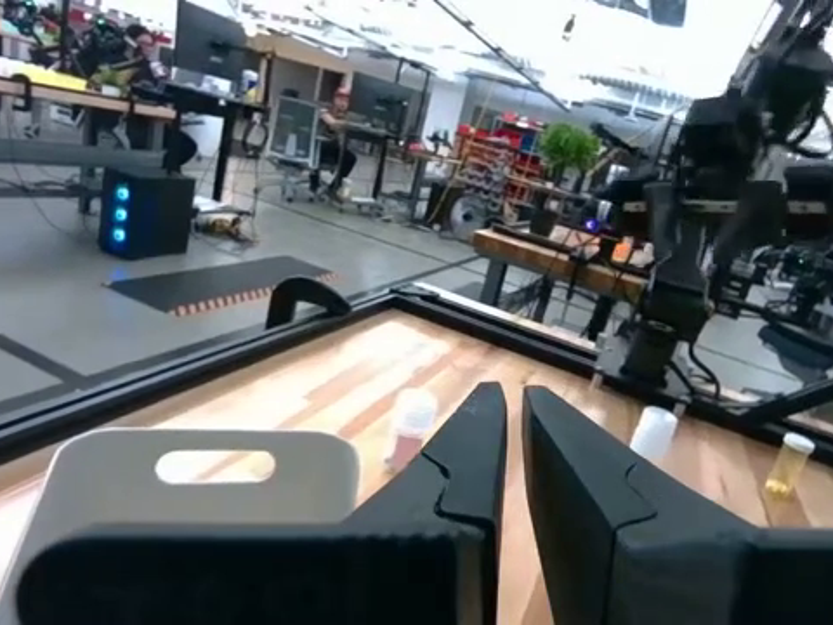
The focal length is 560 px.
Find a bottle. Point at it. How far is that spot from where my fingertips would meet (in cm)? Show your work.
Where the fingertips would meet: at (519, 415), depth ≈ 11.0 cm
Bottle: at (797, 448), depth ≈ 56.3 cm
Ahead = object depth − fingertip depth = 56.3 − 11.0 = 45.3 cm
Right of the fingertips ≈ 32.3 cm
Down from the fingertips ≈ 11.3 cm
Total distance = √(ahead² + right² + down²) = √(45.3² + 32.3² + 11.3²) = 56.8 cm
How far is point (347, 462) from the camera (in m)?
0.307
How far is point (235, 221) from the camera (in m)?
4.196
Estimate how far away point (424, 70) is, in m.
4.924
